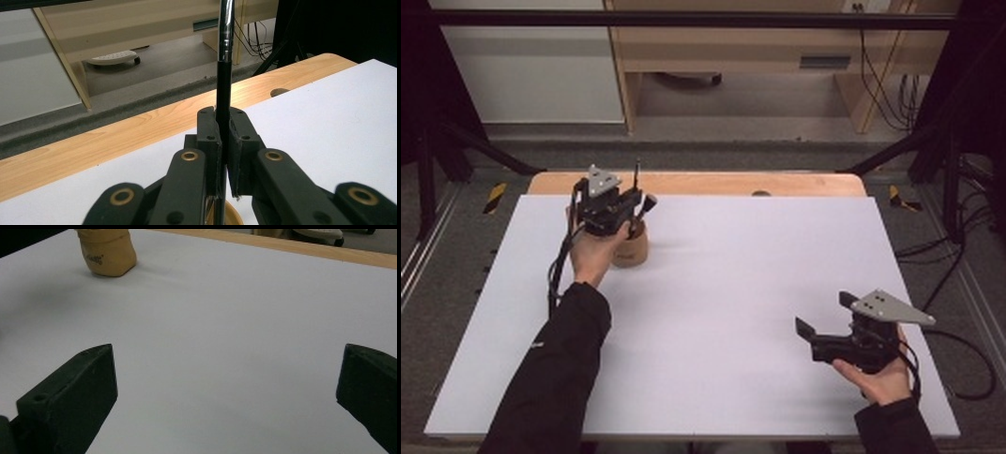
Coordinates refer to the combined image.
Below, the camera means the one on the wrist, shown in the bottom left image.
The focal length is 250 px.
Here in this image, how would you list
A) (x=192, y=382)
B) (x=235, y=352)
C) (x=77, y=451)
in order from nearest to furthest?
(x=77, y=451), (x=192, y=382), (x=235, y=352)

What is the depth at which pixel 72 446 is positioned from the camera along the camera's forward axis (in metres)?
0.067

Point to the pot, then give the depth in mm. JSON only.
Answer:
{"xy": [107, 247], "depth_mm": 365}

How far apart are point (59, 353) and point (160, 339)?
0.383 ft

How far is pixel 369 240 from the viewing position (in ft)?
5.546

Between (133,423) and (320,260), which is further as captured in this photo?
(320,260)

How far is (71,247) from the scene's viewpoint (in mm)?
514

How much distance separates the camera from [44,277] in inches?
16.68

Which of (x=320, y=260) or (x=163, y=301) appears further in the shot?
(x=320, y=260)

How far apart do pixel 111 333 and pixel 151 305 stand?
6.6 centimetres

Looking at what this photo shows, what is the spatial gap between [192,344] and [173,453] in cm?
11.8

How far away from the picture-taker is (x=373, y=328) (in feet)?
0.856

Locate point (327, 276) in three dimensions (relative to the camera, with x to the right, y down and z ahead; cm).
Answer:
(18.5, -9.2, 34.2)

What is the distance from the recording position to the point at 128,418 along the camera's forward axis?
0.215m

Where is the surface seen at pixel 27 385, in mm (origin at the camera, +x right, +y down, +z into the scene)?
(-174, 45, 252)

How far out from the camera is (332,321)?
0.275m

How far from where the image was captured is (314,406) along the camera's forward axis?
0.671ft

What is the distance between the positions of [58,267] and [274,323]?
400 millimetres
